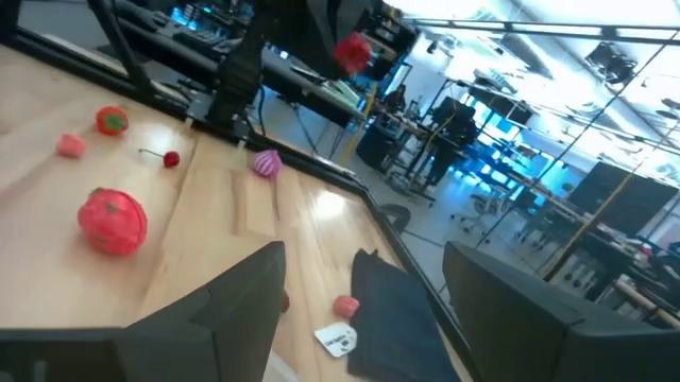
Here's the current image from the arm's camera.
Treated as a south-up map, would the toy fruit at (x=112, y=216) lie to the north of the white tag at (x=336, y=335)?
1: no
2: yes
1
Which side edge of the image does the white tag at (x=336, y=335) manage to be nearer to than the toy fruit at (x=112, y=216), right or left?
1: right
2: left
1
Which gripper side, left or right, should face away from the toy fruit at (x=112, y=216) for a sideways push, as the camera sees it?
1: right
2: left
1
